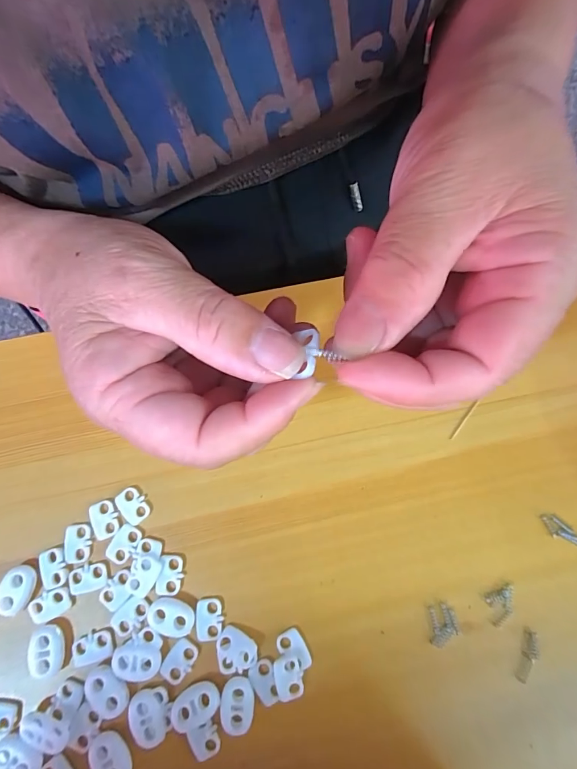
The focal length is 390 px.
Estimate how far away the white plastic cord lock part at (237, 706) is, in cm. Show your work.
Edge pixels: (238, 676), (236, 736)
Physical span ≈ 2.8 cm
Apparent span = √((238 - 236)² + (736 - 676)²) = 60 px
Depth = focal length · physical span / apparent span = 390 · 2.8 / 60 = 18.2 cm
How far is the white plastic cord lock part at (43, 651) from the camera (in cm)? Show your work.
Edge pixels: (46, 624), (46, 678)
Physical span ≈ 2.5 cm
Apparent span = 678 - 624 = 54 px
Depth = focal length · physical span / apparent span = 390 · 2.5 / 54 = 18.1 cm
